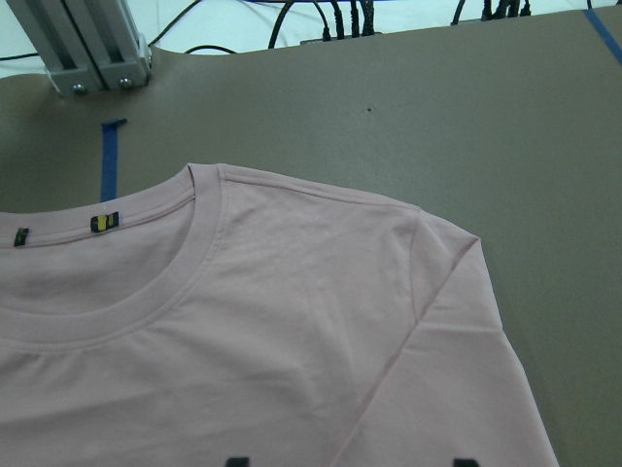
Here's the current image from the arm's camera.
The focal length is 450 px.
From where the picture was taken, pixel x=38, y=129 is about 0.32 m away.
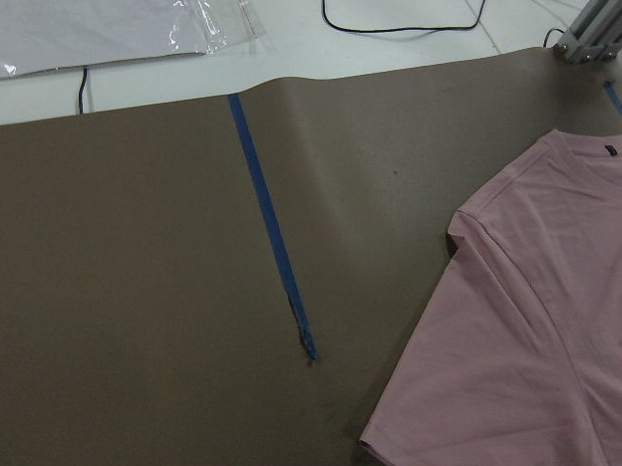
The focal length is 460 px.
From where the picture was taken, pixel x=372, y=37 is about 0.64 m away.
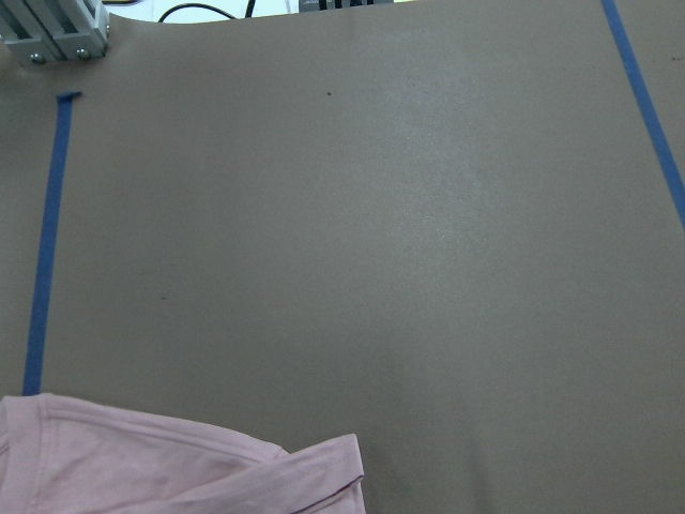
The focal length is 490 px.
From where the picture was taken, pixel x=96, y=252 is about 0.31 m away.
